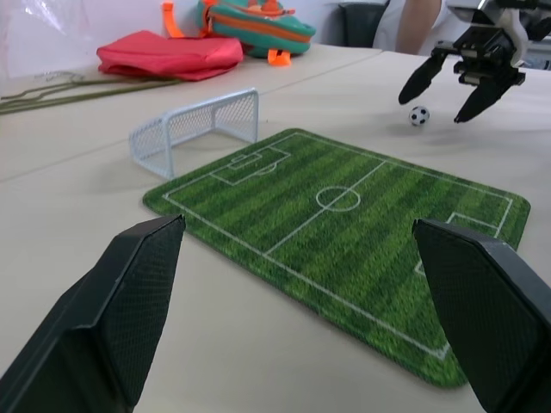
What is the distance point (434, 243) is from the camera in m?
0.092

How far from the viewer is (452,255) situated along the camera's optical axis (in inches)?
3.24

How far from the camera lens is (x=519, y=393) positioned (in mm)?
61

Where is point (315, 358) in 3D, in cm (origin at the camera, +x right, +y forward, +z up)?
(1.8, 14.6, -6.5)

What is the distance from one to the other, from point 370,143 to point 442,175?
85mm

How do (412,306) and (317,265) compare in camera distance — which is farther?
(317,265)

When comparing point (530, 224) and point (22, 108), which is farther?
point (22, 108)

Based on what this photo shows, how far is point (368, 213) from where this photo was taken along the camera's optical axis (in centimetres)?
23.6

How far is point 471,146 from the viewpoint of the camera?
0.339m

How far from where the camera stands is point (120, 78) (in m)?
0.555

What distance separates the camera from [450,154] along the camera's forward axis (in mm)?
323

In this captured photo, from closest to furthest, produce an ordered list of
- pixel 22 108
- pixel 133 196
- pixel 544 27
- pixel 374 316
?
pixel 374 316, pixel 133 196, pixel 544 27, pixel 22 108

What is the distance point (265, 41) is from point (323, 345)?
67.1 centimetres

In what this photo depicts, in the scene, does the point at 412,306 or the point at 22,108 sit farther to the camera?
the point at 22,108

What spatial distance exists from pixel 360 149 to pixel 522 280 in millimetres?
275

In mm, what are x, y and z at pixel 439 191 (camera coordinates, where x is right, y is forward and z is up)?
(127, 260, 13)

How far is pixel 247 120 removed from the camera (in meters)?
0.385

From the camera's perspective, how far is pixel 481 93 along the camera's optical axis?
34.0cm

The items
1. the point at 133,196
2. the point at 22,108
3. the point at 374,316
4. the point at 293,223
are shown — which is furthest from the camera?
the point at 22,108

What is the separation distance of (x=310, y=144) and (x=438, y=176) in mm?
121

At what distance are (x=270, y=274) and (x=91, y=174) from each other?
0.197 metres

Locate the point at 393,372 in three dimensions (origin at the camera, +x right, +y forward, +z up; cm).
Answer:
(4.9, 14.1, -6.9)

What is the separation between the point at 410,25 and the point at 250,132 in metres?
0.901
